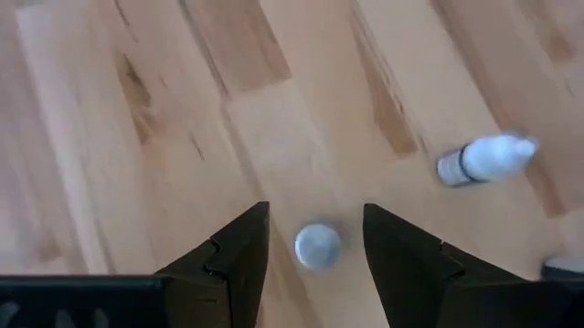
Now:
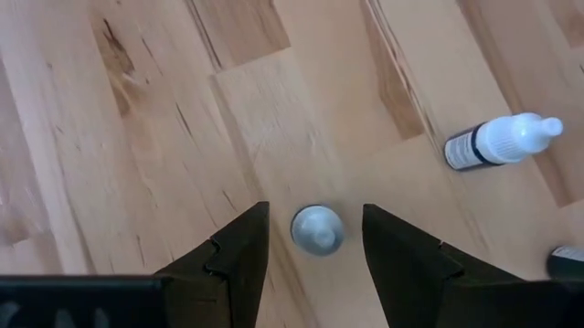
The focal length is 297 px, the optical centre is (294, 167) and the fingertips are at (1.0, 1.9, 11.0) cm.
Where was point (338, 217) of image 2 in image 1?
[335, 232]
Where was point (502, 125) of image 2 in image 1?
[484, 147]
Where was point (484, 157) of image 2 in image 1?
[471, 176]
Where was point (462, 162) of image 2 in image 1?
[452, 179]
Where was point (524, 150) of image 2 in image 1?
[505, 169]
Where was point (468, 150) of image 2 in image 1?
[456, 169]
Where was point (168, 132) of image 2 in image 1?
[183, 156]
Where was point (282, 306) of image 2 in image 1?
[288, 313]
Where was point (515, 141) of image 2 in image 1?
[497, 161]
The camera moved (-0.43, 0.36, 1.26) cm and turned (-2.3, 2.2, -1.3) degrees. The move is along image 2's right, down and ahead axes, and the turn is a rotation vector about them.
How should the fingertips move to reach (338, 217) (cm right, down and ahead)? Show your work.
In image 1: (335, 232)
Lens distortion: small
Corrected for the turn = (335, 232) rotated by (2.3, -2.2, 1.3) degrees = (322, 220)
Disparity in x = 322 - 338 = -16 px
Pixels from centre = 322 - 294 = 28 px
Depth = (focal length × move right - pixels from centre × move ahead) / disparity = (297 × (-0.43) - 28 × 1.26) / (-16) = (-127.71 - 35.28) / (-16) = -162.99 / (-16) = 10.2 cm
Right of the camera = (x - centre x) × depth / focal length = (338 - 294) × 10.2 / 297 = 1.5 cm
Down from the camera = (y - centre y) × depth / focal length = (217 - 167) × 10.2 / 297 = 1.7 cm
Offset = (right, down, depth) - fingertips = (1.5, 1.7, 10.2) - (1.0, 1.9, 11.0) = (0.5, -0.2, -0.8) cm
Is that point where the fingertips would close? yes
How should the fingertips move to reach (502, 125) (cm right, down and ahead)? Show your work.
In image 1: (484, 147)
Lens distortion: small
Corrected for the turn = (484, 147) rotated by (2.3, -2.2, 1.3) degrees = (469, 140)
Disparity in x = 469 - 502 = -33 px
Pixels from centre = 469 - 294 = 175 px
Depth = (focal length × move right - pixels from centre × move ahead) / disparity = (297 × (-0.43) - 175 × 1.26) / (-33) = (-127.71 - 220.5) / (-33) = -348.21 / (-33) = 10.6 cm
Right of the camera = (x - centre x) × depth / focal length = (502 - 294) × 10.6 / 297 = 7.4 cm
Down from the camera = (y - centre y) × depth / focal length = (125 - 167) × 10.6 / 297 = -1.5 cm
Offset = (right, down, depth) - fingertips = (7.4, -1.5, 10.6) - (1.0, 1.9, 11.0) = (6.4, -3.4, -0.4) cm
Is that point where the fingertips would close? no
